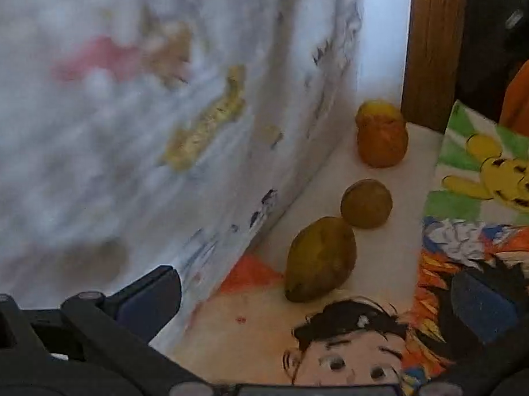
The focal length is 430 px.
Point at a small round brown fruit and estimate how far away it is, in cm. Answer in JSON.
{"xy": [366, 203], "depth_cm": 39.6}
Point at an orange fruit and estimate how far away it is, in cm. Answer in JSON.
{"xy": [382, 140], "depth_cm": 49.7}
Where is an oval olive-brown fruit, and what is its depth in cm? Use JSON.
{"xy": [320, 266], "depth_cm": 30.1}
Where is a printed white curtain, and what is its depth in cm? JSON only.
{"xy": [95, 44], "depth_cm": 12.1}
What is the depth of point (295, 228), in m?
0.395
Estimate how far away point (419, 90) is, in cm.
58.4
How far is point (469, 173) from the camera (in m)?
0.508
